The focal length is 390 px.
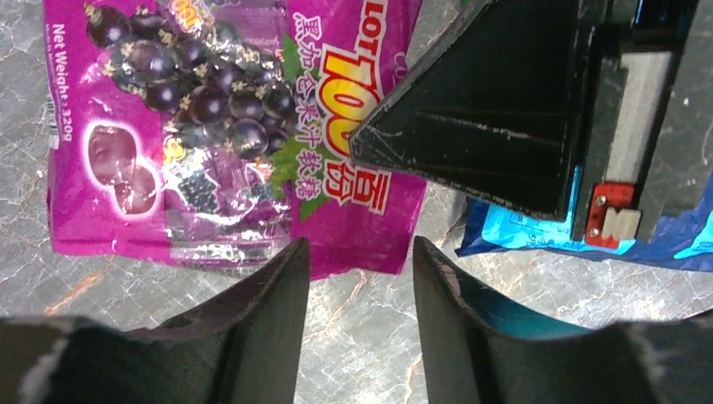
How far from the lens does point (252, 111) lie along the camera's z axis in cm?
15.3

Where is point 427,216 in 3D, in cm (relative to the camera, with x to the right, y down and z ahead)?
(4.2, 0.9, 22.7)

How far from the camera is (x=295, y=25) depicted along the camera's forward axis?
0.148 meters

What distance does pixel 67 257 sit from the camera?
223 millimetres

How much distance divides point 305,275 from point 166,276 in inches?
5.22

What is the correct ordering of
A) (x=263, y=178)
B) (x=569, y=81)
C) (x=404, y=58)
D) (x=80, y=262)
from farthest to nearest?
(x=80, y=262) > (x=263, y=178) > (x=404, y=58) > (x=569, y=81)

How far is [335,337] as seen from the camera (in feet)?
0.782

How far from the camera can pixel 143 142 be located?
0.152 m

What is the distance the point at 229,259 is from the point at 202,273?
0.258 feet

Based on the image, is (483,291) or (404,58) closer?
(483,291)

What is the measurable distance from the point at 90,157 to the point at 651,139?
0.592 feet

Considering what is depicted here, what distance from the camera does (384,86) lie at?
0.141 metres

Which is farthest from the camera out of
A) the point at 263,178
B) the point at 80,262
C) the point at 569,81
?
the point at 80,262

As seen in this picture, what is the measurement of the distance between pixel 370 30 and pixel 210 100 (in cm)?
6.7

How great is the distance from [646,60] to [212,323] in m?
0.096

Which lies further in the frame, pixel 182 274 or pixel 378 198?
pixel 182 274

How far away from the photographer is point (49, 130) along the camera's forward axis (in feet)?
0.691

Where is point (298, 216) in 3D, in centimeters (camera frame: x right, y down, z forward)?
(-2.4, 0.6, 16.0)

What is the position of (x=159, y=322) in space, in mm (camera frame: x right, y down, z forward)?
(-117, 72, 233)

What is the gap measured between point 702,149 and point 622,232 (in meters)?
0.024

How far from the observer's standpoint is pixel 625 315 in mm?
243

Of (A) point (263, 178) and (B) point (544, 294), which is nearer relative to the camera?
(A) point (263, 178)

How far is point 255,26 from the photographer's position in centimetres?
15.0
